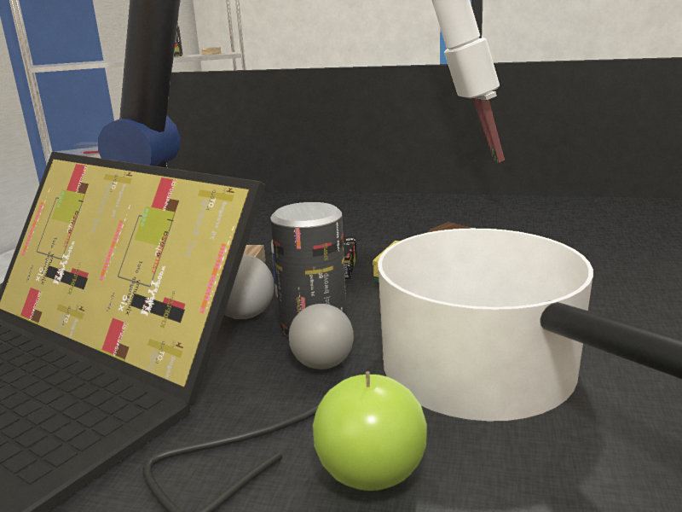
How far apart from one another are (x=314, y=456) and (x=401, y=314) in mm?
122

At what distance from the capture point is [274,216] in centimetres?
55.9

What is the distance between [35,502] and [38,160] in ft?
8.193

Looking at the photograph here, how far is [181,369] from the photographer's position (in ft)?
1.616

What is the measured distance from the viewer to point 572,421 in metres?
0.456

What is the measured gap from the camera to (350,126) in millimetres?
1051

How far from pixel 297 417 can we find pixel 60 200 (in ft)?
1.172

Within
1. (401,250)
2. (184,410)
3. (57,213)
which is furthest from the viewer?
(57,213)

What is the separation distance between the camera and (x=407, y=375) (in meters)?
0.484

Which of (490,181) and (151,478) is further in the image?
(490,181)

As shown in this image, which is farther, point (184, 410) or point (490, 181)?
point (490, 181)

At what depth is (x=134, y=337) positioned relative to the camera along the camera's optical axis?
1.735 ft

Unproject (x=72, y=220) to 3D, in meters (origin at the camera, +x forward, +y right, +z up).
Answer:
(0.617, -0.271, 0.036)

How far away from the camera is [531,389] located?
453mm

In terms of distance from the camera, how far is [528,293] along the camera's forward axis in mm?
574

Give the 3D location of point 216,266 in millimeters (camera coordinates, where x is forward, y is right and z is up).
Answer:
(503, -103, -9)

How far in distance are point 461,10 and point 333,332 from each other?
0.439 meters
